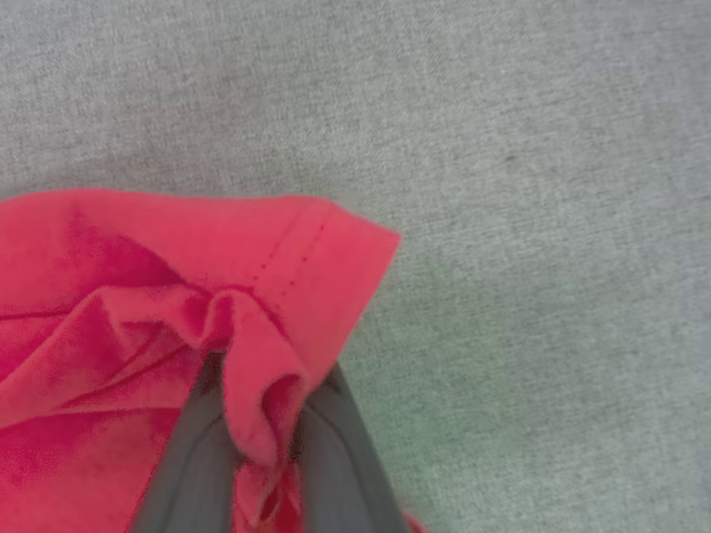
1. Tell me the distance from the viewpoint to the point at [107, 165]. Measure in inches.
5.7
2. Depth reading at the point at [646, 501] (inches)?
6.5
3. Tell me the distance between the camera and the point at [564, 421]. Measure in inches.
6.4
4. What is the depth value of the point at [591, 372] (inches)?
6.5
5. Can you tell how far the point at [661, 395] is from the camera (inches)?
6.6
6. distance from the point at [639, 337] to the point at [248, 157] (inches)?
5.1
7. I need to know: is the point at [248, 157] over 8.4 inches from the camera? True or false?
False
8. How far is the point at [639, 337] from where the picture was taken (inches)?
6.6
